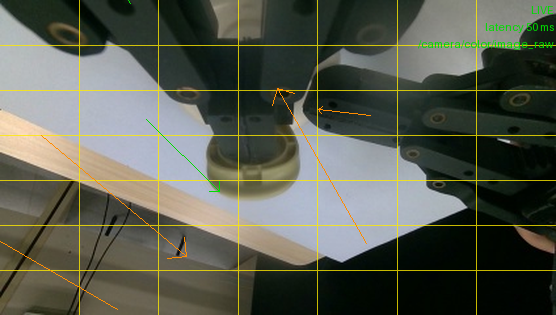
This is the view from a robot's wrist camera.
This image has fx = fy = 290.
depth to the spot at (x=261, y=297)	117.0 centimetres
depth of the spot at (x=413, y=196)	37.6 centimetres
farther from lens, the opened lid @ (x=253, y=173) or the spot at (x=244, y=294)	The spot at (x=244, y=294)
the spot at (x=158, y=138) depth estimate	29.7 centimetres
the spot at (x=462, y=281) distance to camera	63.8 centimetres
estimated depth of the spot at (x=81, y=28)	6.0 centimetres
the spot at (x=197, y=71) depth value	7.5 centimetres
